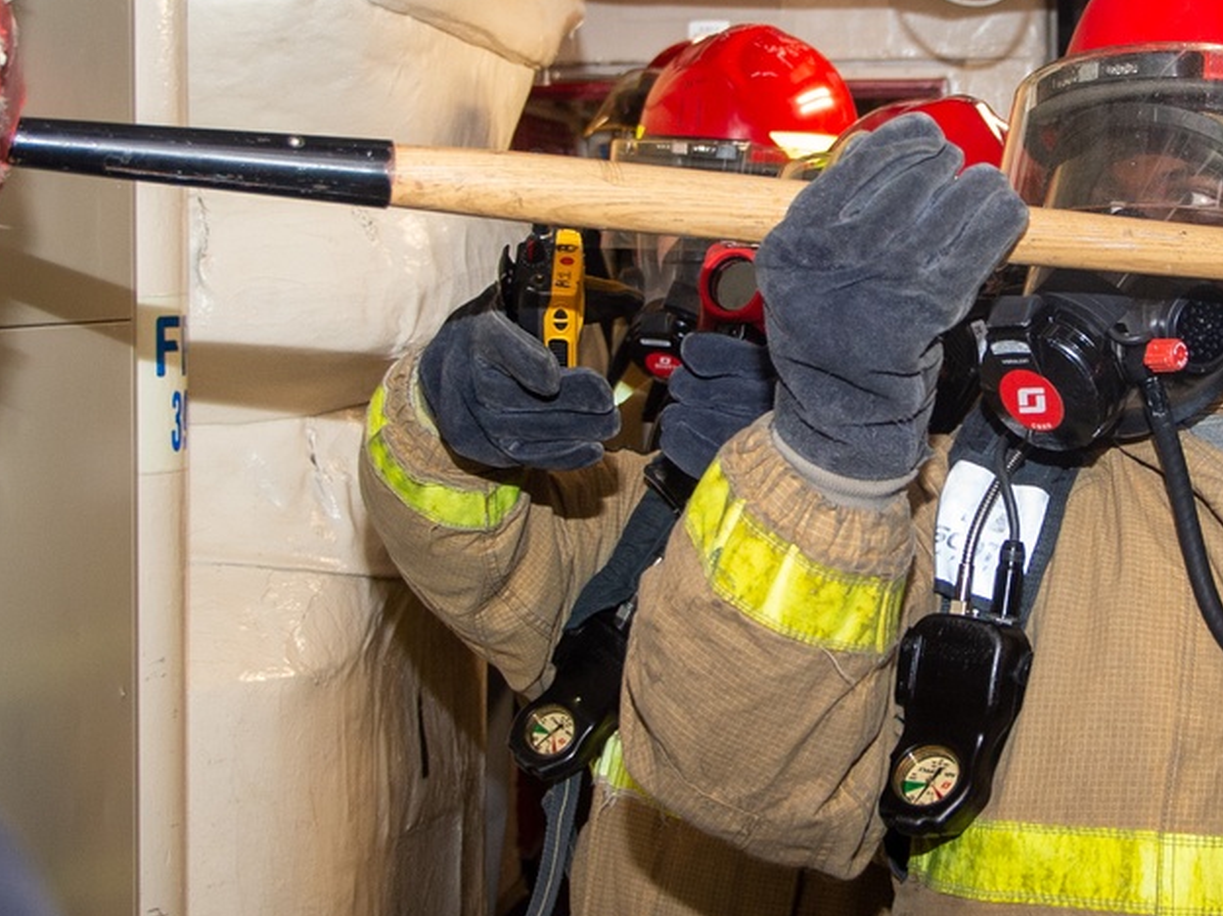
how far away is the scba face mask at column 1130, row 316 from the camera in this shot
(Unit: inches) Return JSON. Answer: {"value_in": 61.1}
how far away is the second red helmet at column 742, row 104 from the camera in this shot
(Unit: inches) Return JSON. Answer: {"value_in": 97.9}
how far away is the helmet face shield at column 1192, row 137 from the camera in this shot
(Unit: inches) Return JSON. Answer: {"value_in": 63.0}
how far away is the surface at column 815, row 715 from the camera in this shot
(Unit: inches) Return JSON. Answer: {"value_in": 56.4}
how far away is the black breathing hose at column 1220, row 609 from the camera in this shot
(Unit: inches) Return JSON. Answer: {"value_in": 59.7}
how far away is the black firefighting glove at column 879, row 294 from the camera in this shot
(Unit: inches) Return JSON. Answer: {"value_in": 54.9}
